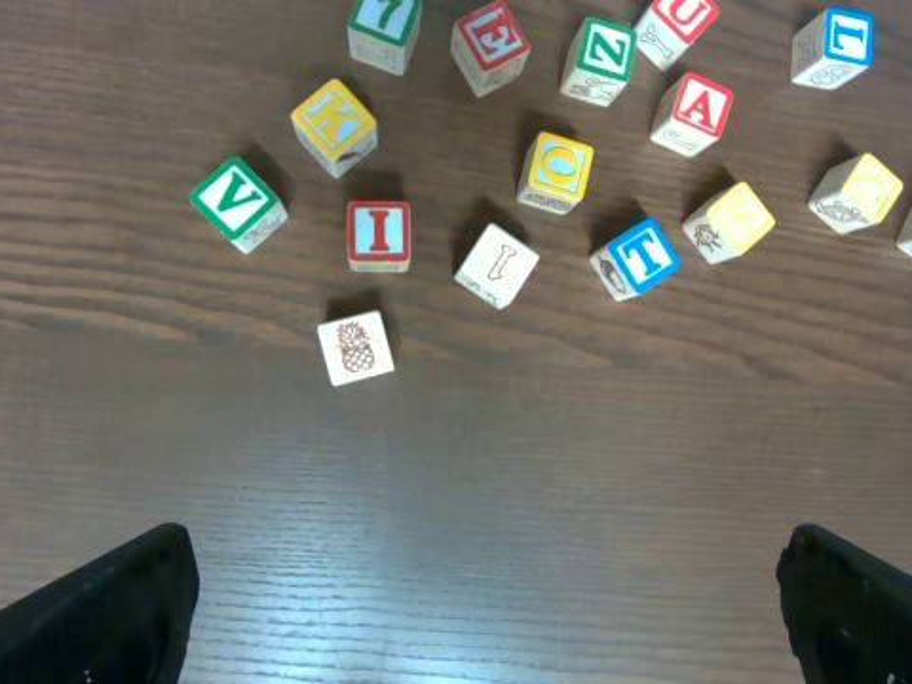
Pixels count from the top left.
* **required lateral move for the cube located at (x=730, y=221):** Right.
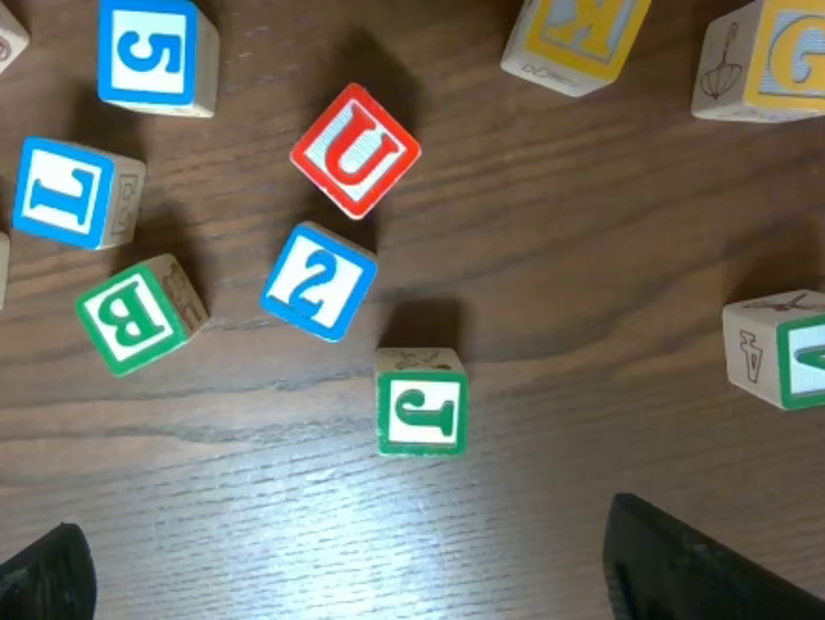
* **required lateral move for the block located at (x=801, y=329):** Right.
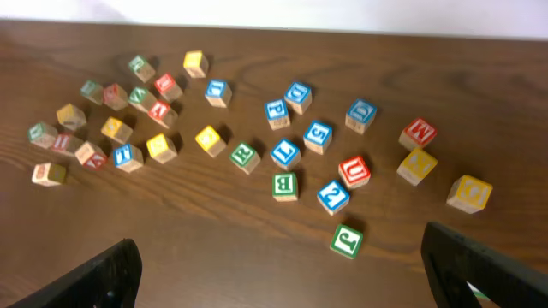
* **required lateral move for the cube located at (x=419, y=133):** Right.
